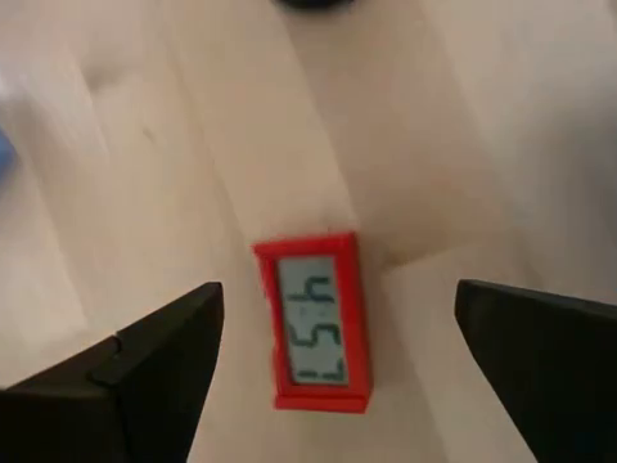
Prompt: Work out how far the red tag at (314,320) is from the camera's viewpoint. No need to be exact.
Response: Maybe 6 inches.

Prompt: Relative to the camera, is the point at (192,197) farther off than the point at (509,221)?
Response: yes

Prompt: distance from camera to the point at (237,413)? No need to be exact.
Response: About 7 inches from the camera.

Prompt: Does the point at (162,217) fall at a range of less than 4 inches from the camera?
Response: no

Prompt: Which is the more distant of the point at (22,178) and the point at (400,272)?
Response: The point at (22,178) is the farther one.

Prompt: Between the point at (400,272) and the point at (162,217), what's the distance? No need to be exact.
Response: Straight line: 4 inches.

Prompt: Distance from camera to the point at (593,427): does it exceed 5 inches?
Response: no

